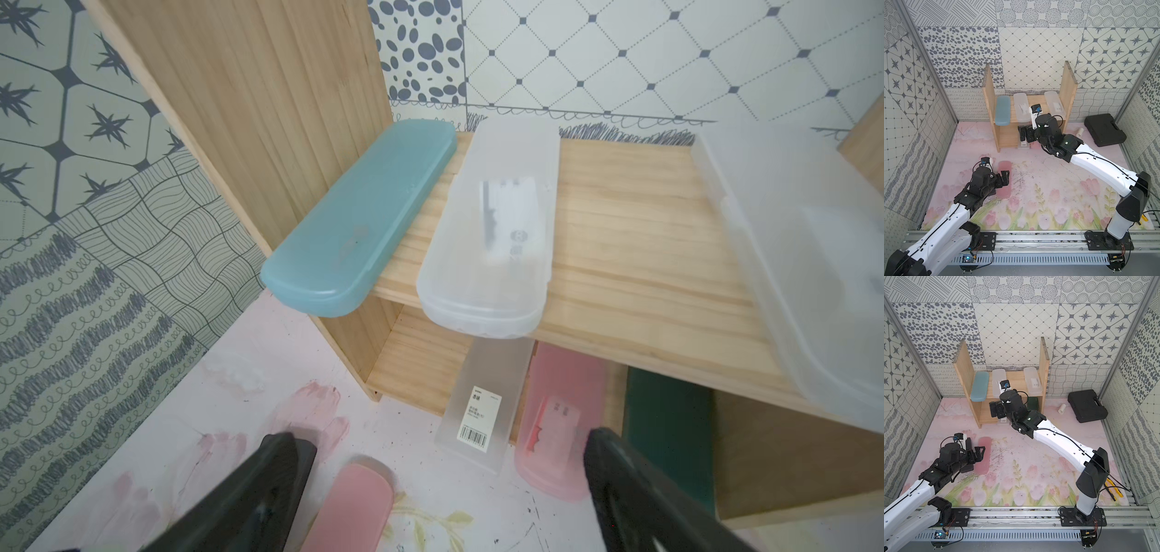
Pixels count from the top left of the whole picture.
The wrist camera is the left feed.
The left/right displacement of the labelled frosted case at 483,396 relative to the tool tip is 0.049 m right.
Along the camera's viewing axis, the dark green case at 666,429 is 0.300 m out.
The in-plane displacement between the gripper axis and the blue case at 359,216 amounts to 0.059 m left and 0.020 m up.
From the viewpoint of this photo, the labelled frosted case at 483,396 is 0.340 m away.
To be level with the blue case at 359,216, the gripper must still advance 0.156 m.
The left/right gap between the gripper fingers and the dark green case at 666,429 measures 0.220 m right.
